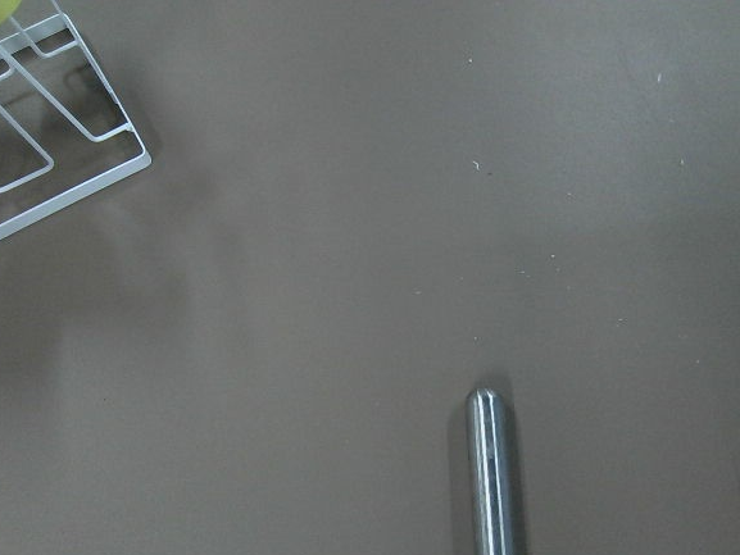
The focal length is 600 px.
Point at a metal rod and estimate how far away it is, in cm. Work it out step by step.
Pixel: (489, 440)
Endpoints: (473, 502), (510, 500)
Span in pixels = √((510 - 473)² + (502 - 500)²) = 37 px
True span ≈ 2.2 cm
Depth = focal length × true span / span in pixels = 600 × 2.2 / 37 = 35.7 cm
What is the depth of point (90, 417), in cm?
36.8
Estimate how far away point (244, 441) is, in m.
0.371
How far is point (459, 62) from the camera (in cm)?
44.5
